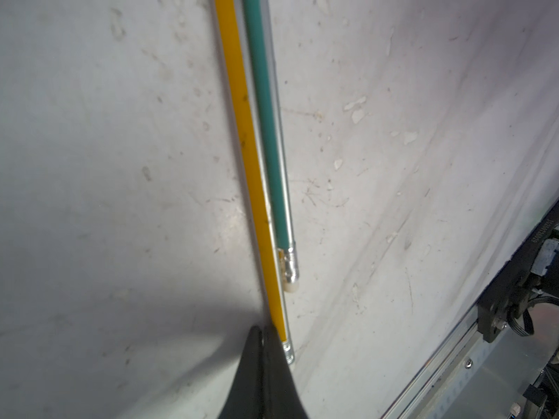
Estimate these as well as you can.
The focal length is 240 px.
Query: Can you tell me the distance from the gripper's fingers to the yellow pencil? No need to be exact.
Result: roughly 9 centimetres
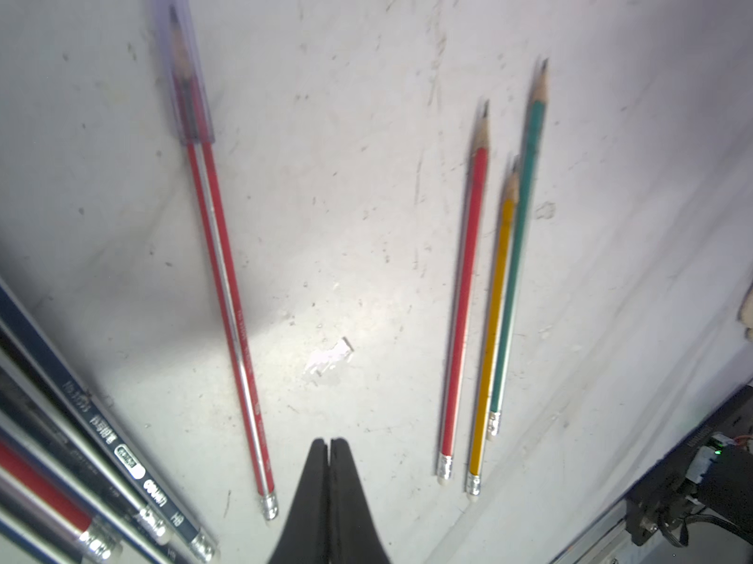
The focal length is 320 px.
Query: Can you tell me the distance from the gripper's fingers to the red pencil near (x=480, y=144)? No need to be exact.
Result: roughly 13 centimetres
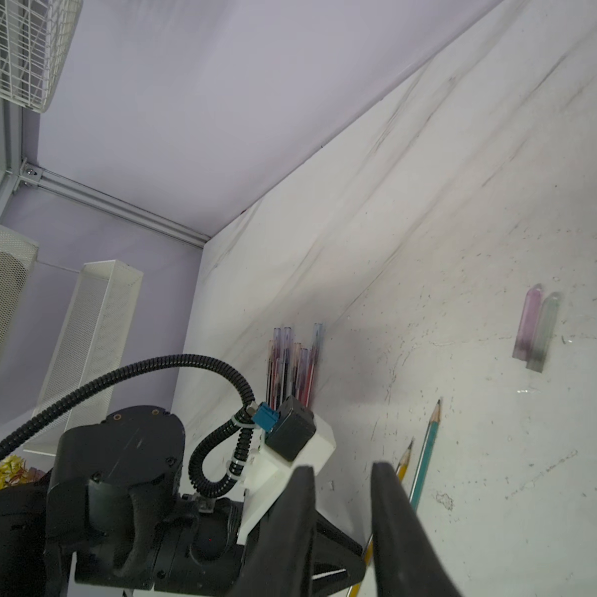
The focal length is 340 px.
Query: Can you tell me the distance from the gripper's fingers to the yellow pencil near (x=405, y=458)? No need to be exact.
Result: roughly 21 centimetres
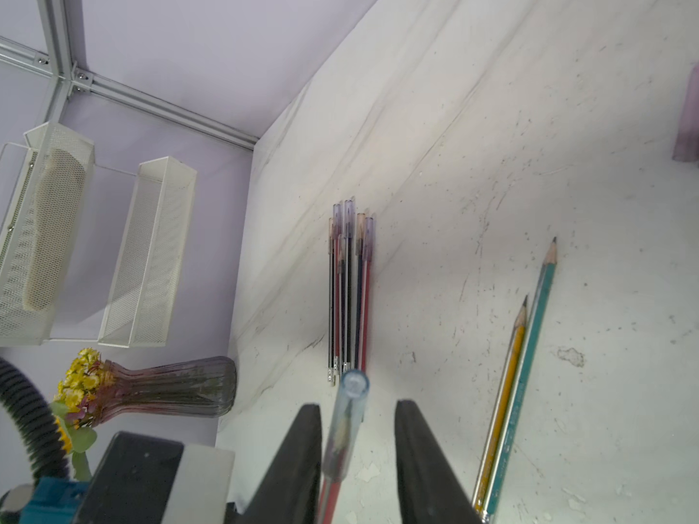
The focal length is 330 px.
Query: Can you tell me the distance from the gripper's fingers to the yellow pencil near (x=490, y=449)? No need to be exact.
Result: roughly 17 centimetres
